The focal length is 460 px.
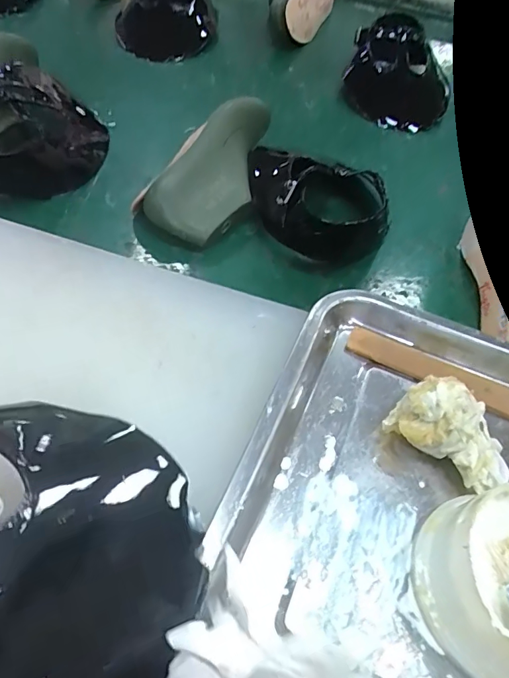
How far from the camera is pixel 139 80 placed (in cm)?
65.0

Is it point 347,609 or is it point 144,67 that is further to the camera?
point 144,67

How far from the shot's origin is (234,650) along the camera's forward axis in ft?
0.663

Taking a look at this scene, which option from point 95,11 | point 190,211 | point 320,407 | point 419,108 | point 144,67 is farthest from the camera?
point 95,11

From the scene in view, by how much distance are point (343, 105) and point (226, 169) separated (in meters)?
0.270

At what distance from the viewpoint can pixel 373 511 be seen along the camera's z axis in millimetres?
278

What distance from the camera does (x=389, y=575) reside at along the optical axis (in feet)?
0.846

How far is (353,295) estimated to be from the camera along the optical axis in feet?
1.176

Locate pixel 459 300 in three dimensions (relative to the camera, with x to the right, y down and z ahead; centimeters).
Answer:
(20.0, -3.7, 44.9)

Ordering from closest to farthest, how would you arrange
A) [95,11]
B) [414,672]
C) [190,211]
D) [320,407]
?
1. [414,672]
2. [320,407]
3. [190,211]
4. [95,11]

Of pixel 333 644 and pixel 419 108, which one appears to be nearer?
pixel 333 644

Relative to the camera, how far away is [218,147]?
18.57 inches

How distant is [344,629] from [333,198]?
0.346m

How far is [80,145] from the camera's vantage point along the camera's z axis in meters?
0.547

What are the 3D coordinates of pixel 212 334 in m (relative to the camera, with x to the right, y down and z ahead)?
(-0.032, -0.004, 0.351)

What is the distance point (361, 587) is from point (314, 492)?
5.7 centimetres

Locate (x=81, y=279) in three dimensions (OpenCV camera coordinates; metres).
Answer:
(-0.141, -0.048, 0.374)

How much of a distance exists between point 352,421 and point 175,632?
17.1 centimetres

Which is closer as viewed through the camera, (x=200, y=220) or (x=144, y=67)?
(x=200, y=220)

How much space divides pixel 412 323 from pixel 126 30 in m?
0.666

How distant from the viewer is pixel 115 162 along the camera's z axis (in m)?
0.536

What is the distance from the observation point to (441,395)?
0.289 metres

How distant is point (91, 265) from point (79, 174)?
0.200 m
